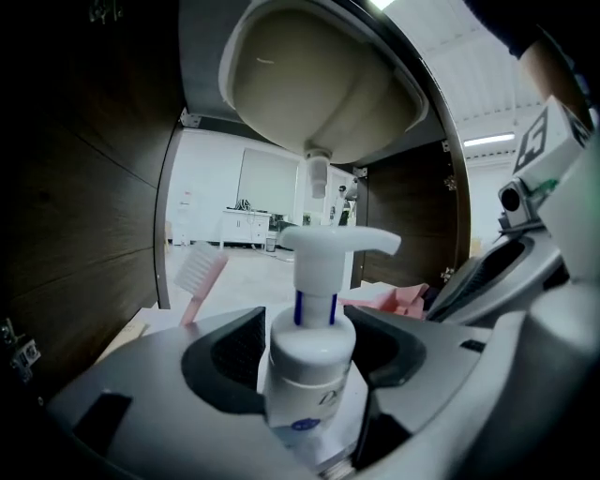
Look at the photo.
I need to know: is the pink cloth nearer the camera than the spot at pixel <273, 231> is? Yes or no?
Answer:
Yes.
Tell me whether the spot at pixel <185, 251> is closer to the camera than the spot at pixel <305, 128>. Yes or no?
Answer:
No.
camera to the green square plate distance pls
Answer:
There isn't a green square plate in this view.
